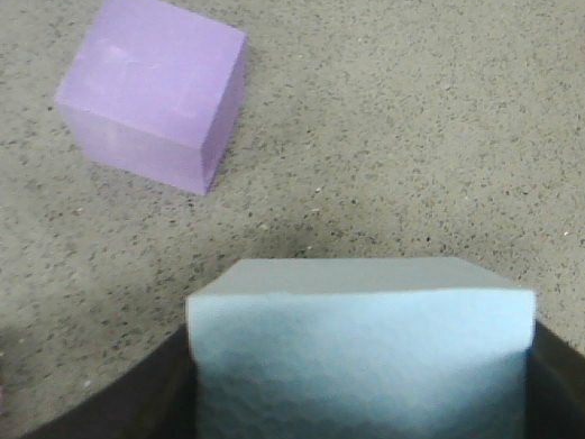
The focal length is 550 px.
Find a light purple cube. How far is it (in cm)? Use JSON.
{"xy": [151, 93], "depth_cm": 22.5}
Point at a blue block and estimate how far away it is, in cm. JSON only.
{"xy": [363, 380], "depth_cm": 9.2}
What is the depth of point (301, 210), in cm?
28.9
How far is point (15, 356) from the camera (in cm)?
23.9
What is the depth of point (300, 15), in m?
0.325
